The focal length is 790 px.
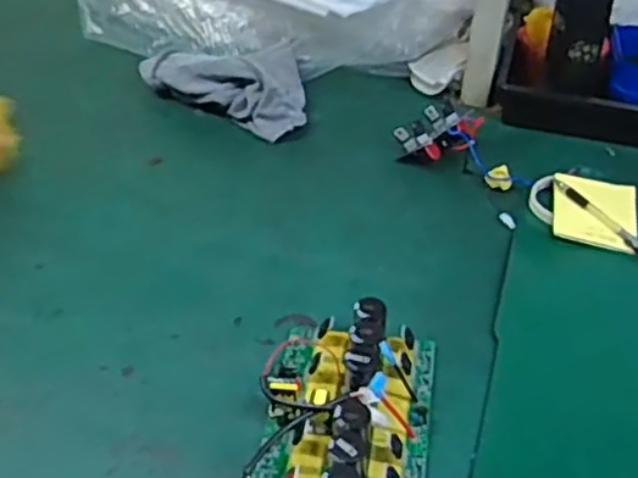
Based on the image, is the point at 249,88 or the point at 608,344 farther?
the point at 249,88

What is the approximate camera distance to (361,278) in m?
0.82

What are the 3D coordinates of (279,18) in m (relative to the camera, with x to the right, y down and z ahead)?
(-0.055, -0.319, 1.176)

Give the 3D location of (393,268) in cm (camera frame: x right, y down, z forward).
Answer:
(7.8, 3.1, 82.6)

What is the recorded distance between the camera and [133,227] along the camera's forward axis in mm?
900

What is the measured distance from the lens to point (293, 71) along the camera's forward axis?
1.11 metres

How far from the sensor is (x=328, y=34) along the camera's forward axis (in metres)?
1.14

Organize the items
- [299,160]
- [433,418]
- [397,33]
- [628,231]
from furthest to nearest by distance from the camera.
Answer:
[397,33], [299,160], [628,231], [433,418]

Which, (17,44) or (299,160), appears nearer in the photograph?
(299,160)

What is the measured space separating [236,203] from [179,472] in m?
0.37

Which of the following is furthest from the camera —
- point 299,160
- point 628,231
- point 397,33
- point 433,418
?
point 397,33

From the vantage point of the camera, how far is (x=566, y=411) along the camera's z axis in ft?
2.29

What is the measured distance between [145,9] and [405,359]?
2.561 ft

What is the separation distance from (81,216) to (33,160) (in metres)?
0.12

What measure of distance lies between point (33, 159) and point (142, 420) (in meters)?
0.41

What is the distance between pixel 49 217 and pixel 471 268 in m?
0.47

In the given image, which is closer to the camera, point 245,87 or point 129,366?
point 129,366

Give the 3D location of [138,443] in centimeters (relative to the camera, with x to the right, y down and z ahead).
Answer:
(-15.2, 17.4, 68.3)

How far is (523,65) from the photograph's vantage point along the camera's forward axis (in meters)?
1.09

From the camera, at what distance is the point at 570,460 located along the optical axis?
2.168 feet

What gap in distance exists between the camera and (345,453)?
59.6 centimetres

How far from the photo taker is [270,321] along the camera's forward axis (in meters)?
0.78

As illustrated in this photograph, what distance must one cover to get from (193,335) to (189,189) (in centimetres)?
24.2
